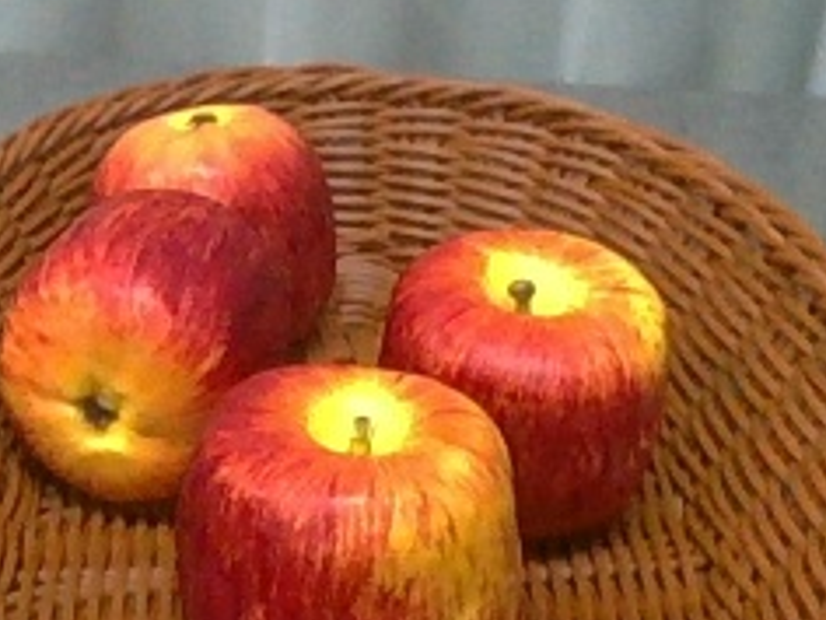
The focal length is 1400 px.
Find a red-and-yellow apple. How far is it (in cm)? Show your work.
Pixel: (155, 299)
Opposite edges: (41, 457), (232, 211)
Apparent size = √((232 - 41)² + (457 - 211)²) = 311 px
Real size ≈ 7.3 cm
Distance = focal length · real size / apparent size = 1400 · 7.3 / 311 = 32.9 cm
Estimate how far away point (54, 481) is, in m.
0.34
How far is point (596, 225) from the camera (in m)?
0.42
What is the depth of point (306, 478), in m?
0.25
